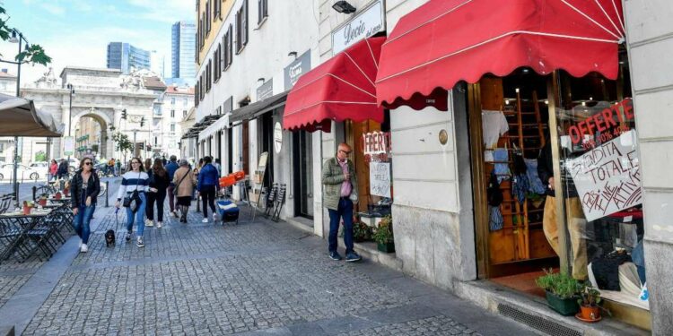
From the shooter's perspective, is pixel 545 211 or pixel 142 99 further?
pixel 142 99

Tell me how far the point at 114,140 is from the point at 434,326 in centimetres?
7041

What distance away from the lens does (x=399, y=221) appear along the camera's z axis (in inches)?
237

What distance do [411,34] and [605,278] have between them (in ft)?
10.1

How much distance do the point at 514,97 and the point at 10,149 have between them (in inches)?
3538

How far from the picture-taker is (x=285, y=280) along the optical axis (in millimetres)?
5527

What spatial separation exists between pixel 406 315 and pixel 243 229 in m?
6.76

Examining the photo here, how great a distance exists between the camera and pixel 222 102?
19.7 m

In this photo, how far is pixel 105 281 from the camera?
18.4 feet

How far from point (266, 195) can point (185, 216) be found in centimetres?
250

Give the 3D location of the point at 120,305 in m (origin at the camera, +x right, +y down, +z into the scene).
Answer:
(-2.48, 1.58, 4.64)

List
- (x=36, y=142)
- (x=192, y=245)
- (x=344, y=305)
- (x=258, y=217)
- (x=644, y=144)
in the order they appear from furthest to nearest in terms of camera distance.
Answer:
1. (x=36, y=142)
2. (x=258, y=217)
3. (x=192, y=245)
4. (x=344, y=305)
5. (x=644, y=144)

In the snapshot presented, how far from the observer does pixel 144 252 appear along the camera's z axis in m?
7.62

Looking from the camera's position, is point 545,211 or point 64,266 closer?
point 545,211

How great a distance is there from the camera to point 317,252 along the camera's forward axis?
7.33 m

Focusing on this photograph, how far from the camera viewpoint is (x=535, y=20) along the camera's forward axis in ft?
9.95

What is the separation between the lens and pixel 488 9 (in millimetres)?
3354

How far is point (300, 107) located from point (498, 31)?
4123 millimetres

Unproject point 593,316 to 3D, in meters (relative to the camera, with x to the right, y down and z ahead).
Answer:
(2.20, 1.27, 3.45)

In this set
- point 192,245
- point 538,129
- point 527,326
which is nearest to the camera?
point 527,326

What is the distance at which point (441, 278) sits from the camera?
5082mm

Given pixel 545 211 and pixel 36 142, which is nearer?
pixel 545 211

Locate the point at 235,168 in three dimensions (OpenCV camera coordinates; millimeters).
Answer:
(-4380, 0, 17516)
